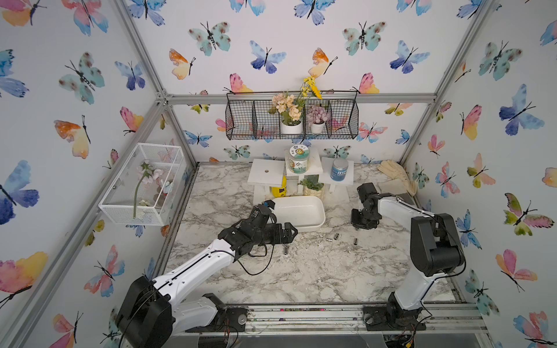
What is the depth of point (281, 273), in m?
0.857
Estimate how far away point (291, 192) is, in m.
1.090
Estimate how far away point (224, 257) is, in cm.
52.7
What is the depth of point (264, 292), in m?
0.815
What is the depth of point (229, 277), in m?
0.850
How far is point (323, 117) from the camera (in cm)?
91.3
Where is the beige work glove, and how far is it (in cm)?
(392, 168), 120.5 cm
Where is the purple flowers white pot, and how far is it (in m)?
(316, 116), 0.912 m
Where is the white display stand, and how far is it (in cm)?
(268, 178), 96.4 cm
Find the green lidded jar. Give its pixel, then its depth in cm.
(298, 154), 83.0 cm
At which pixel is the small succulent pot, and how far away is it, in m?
(310, 188), 0.996 m
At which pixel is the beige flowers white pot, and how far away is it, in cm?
(291, 121), 94.3 cm
